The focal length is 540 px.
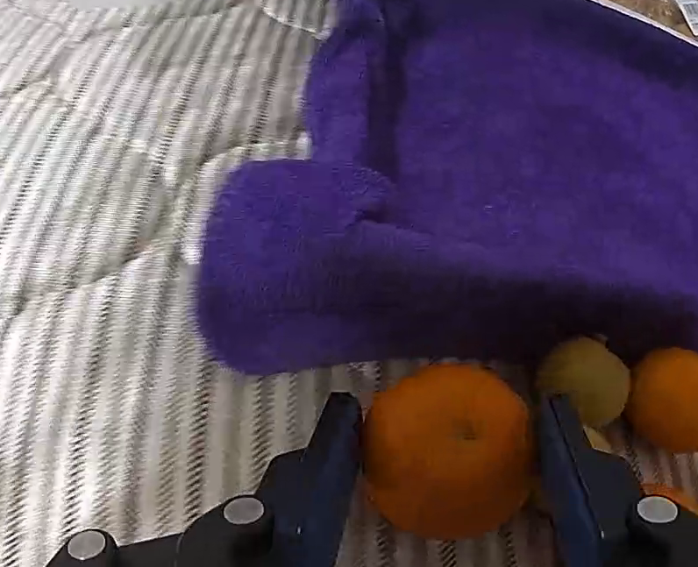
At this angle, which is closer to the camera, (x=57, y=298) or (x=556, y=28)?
(x=57, y=298)

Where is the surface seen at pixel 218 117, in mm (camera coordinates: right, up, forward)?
(-51, 62, 195)

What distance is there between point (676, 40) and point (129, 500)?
0.351 m

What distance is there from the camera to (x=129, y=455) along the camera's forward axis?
0.123m

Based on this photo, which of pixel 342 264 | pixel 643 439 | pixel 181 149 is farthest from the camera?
pixel 181 149

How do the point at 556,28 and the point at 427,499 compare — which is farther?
the point at 556,28

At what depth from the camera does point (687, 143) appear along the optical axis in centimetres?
24.5

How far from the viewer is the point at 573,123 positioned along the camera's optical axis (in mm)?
228

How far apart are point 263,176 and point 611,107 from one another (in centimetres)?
20.7

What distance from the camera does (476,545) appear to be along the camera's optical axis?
0.408ft

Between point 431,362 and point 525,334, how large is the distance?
0.092ft

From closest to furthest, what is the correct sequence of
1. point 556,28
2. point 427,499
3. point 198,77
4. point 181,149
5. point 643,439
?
point 427,499
point 643,439
point 181,149
point 198,77
point 556,28

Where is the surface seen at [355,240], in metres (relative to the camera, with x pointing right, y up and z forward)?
(0.001, 0.010, 0.124)

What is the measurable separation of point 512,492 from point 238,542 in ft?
0.195

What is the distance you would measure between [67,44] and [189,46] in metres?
0.061

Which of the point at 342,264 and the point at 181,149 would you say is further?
the point at 181,149

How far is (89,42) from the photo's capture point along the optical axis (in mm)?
210

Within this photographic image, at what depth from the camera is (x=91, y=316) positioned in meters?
0.142

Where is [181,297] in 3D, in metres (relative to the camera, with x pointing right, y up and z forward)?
(-0.049, -0.004, 0.151)

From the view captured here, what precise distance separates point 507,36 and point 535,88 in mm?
42

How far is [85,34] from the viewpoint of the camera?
21.3cm

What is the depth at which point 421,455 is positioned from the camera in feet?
0.338

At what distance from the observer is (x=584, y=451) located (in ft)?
0.290
